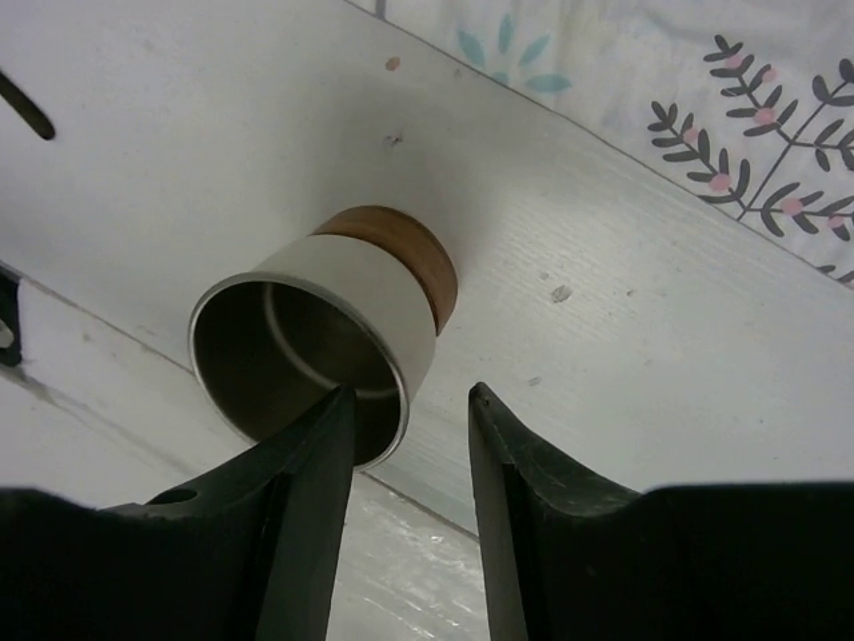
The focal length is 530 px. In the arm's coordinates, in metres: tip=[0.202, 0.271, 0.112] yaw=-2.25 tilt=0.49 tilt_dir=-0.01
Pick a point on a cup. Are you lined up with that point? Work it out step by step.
Cup: at (348, 306)
Going straight down, the gripper lands at: (481, 277)
Offset right in the image ≈ -0.020 m
Offset up in the image ≈ 0.021 m, after correcting for the viewing angle (in raw pixels, the point is below the landing spot)
Image right, in the arm's axes = (cos(yaw), sin(yaw)) = (cos(-2.25), sin(-2.25)) = (-0.628, -0.778)
Image up, in the arm's axes = (-sin(yaw), cos(yaw)) = (0.778, -0.628)
Move = offset right · image right + offset up · image up = -0.020 · (-0.628, -0.778) + 0.021 · (0.778, -0.628) = (0.029, 0.002) m
Target = tip + move = (0.202, 0.271) + (0.029, 0.002) = (0.231, 0.273) m
Distance to move = √(0.029² + 0.002²) = 0.029 m
Lined up (within 0.02 m)? 0.029 ≥ 0.02, so no
